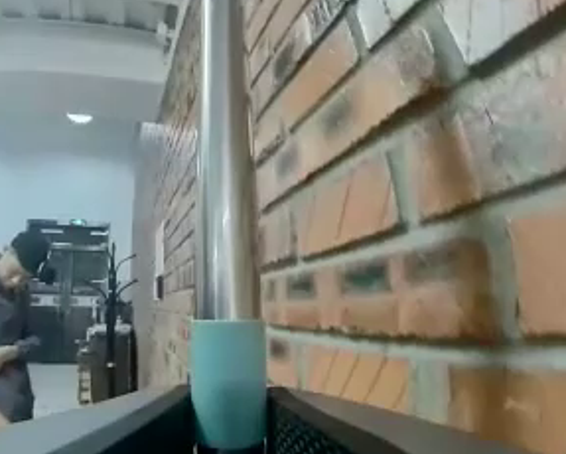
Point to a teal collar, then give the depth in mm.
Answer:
[227,378], 90 mm

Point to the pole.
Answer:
[221, 141]

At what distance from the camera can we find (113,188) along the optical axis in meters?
4.210

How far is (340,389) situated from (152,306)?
4.138 ft

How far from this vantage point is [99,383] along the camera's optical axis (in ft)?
5.886

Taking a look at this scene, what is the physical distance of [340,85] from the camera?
22.7 cm

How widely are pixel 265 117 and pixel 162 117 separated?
1.245 metres

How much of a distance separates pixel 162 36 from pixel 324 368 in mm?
1712

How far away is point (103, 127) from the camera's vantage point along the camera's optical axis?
4.304m

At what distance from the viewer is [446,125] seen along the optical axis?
0.492ft

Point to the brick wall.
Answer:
(541, 141)

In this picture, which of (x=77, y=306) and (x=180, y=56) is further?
(x=77, y=306)

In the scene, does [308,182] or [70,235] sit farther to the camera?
[70,235]

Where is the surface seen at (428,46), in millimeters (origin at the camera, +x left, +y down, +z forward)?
(-88, -105, 157)

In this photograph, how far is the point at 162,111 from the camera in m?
1.380

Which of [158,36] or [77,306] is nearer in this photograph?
[158,36]

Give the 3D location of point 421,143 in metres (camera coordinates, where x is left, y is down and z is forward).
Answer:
(-0.079, -0.048, 0.164)

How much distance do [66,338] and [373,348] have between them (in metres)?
5.583

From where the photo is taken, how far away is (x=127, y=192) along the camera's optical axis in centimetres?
430.9

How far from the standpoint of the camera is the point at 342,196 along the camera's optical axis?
8.76 inches
